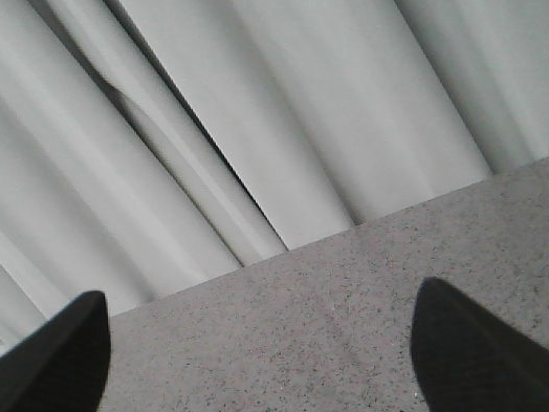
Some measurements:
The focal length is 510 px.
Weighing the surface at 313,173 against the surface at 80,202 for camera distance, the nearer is the surface at 313,173.
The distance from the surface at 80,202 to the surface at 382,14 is 48.5 centimetres.
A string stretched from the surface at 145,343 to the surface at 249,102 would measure 35.1 centimetres.
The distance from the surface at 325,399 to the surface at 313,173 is 27.7 centimetres.
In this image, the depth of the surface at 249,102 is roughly 58.7 centimetres.
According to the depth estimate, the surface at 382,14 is 51.1 centimetres from the camera.
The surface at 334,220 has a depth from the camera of 64.6 centimetres.
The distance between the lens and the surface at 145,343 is 69.1 centimetres.
